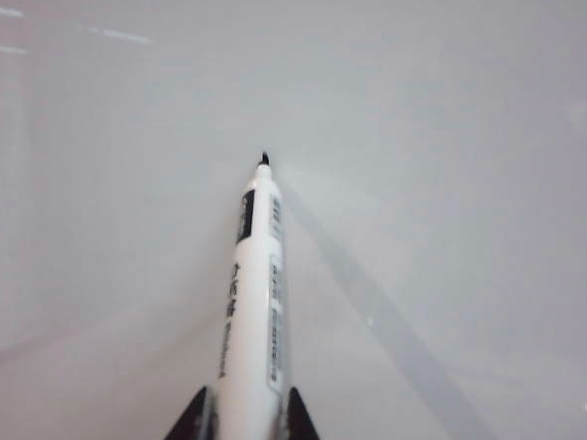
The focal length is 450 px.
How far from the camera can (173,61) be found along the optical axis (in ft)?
0.65

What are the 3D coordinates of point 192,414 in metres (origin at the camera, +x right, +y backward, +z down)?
(-0.019, -0.086, 0.037)

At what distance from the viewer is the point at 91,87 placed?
20.4 centimetres

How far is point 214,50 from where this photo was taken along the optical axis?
0.19 meters

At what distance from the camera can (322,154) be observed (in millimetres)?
179

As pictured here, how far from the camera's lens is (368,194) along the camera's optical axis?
17.3 cm

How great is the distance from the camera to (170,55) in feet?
0.65

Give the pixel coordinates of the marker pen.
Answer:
(255,313)

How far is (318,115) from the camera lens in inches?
7.05

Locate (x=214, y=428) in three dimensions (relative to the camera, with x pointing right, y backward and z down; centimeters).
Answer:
(-1.5, -8.4, 3.9)

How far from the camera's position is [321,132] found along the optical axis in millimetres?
179
